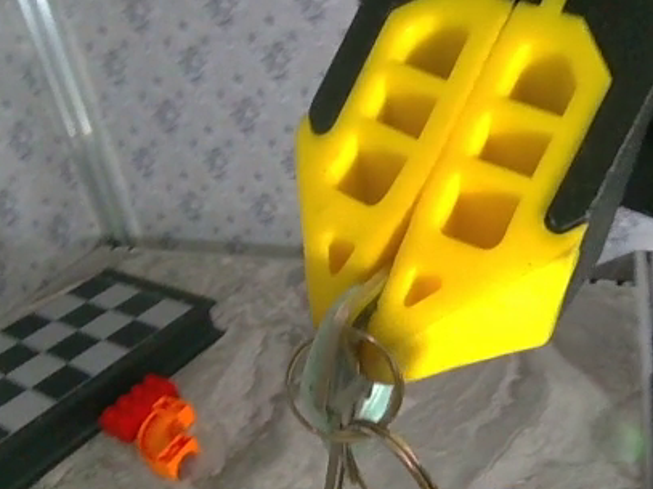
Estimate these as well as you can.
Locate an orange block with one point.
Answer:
(150,428)
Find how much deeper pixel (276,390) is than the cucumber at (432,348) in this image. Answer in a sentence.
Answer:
I can't spot any cucumber.
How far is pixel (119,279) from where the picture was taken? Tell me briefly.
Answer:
73.7 cm, roughly.
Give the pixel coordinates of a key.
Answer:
(342,351)
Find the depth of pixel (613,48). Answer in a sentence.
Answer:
It's roughly 9.4 cm from the lens.
